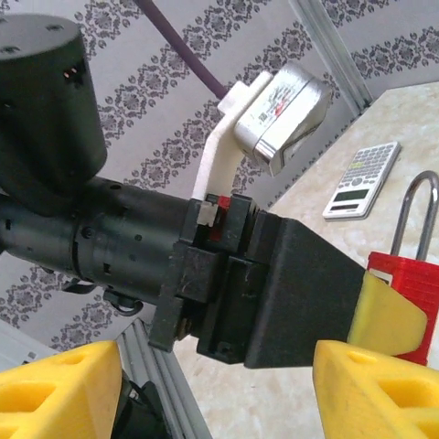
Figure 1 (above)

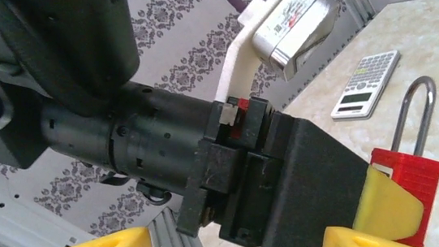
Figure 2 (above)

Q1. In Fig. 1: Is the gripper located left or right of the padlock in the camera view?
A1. Left

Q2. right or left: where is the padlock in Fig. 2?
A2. Right

